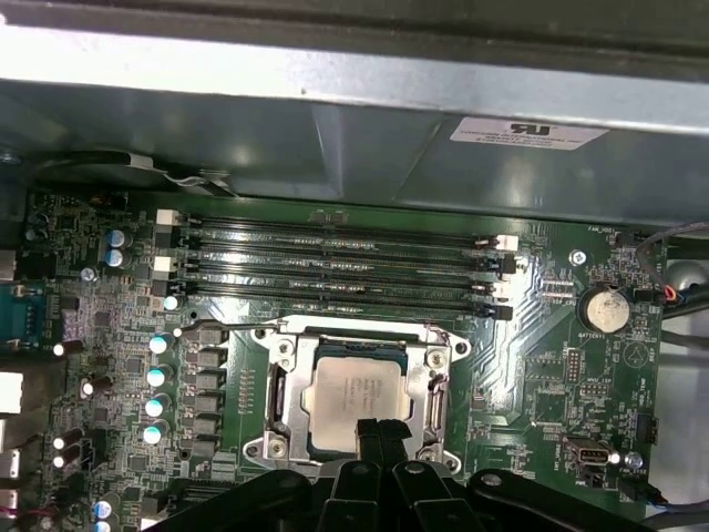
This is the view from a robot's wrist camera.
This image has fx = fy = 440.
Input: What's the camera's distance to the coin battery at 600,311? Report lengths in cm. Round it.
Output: about 20 centimeters
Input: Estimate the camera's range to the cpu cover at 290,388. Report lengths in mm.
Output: about 200 millimeters
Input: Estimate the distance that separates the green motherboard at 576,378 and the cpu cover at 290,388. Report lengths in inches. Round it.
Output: about 5 inches
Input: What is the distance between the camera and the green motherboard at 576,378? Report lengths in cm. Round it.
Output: about 21 centimeters
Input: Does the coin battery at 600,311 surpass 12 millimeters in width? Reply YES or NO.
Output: YES
